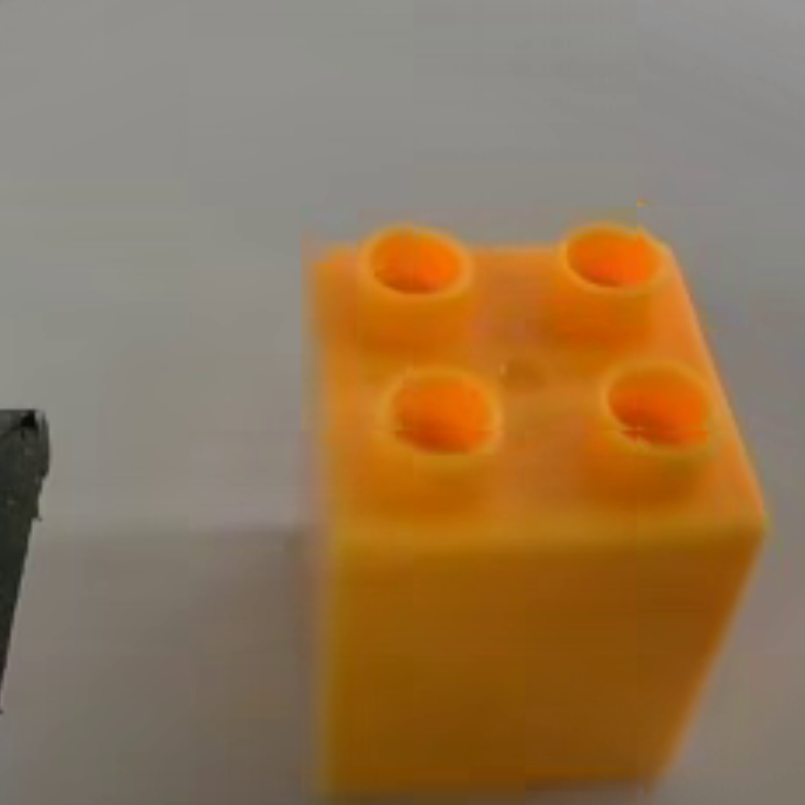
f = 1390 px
Length of the yellow-orange cube at pixel <526, 512> (longest side)? Roughly is fine.
Answer: Somewhere around 5 cm.
the yellow-orange cube at pixel <526, 512> broader than 1.8 cm
Answer: yes
Work out how far the yellow-orange cube at pixel <526, 512> is from the camera's viewpoint. Roughly is fine.
Answer: It's roughly 10 cm from the lens.
